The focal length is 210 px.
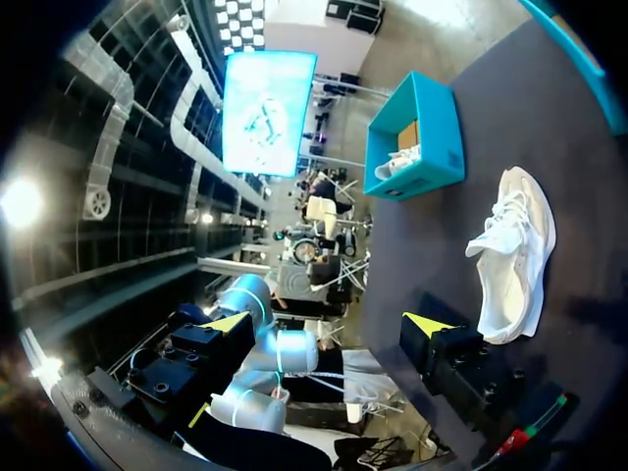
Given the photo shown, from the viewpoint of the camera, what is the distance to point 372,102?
10.898 ft

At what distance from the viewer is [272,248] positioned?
6.210 metres

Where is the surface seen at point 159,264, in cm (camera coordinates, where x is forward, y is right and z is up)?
(347.2, -376.2, -51.7)

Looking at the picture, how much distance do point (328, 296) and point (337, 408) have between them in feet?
5.749

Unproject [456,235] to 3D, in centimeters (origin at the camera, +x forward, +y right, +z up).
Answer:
(43.1, 31.2, 1.3)

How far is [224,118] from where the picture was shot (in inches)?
48.76

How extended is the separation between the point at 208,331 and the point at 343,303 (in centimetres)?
348.4

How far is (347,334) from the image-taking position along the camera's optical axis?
3.347 m

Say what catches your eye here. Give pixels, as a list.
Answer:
- shoe (510, 250)

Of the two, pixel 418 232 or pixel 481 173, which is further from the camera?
pixel 418 232

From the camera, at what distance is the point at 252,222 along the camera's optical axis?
21.255ft

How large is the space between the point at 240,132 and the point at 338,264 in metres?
2.109

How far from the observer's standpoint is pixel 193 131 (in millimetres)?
3677

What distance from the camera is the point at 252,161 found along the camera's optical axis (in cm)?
154.1

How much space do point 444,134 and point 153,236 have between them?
4.894m

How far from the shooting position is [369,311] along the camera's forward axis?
2.948ft

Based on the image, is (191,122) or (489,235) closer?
(489,235)

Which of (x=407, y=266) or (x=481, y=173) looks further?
(x=407, y=266)
